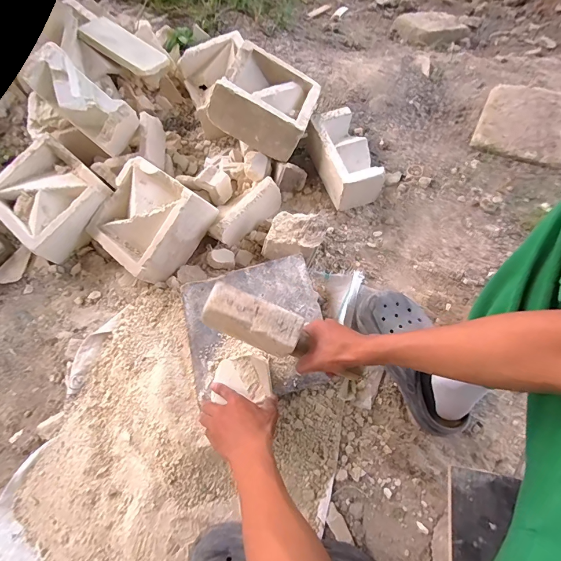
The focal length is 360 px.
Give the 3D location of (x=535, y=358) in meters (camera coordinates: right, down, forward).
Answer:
(0.233, 0.071, 0.320)

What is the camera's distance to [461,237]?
763 millimetres

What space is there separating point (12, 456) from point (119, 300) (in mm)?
334

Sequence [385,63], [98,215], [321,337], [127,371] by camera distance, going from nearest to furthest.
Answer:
[321,337], [127,371], [98,215], [385,63]

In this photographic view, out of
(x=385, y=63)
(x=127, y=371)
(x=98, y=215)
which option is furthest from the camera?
(x=385, y=63)

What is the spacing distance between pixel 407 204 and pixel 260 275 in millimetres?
386

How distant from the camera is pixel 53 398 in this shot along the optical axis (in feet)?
2.227

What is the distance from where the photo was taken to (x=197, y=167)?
0.892 meters

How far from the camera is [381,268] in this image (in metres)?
0.754

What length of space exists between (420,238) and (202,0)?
3.255ft

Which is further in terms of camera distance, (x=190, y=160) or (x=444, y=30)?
(x=444, y=30)

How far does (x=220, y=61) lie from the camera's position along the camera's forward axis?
0.913m

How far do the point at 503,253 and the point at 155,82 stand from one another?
941 mm

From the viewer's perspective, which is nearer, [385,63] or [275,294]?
[275,294]

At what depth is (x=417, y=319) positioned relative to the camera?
63.0cm

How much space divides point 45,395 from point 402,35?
1.492 metres

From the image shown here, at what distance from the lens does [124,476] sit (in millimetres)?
569

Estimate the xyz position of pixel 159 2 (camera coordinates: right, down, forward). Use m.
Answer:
(-0.355, -0.819, 1.071)

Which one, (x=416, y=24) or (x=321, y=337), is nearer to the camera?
(x=321, y=337)

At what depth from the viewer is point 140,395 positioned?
60.2cm

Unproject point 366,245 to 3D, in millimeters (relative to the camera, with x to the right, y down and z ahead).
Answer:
(188, -75, 778)

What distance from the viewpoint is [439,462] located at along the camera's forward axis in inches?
23.30

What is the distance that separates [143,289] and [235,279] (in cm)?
20.9
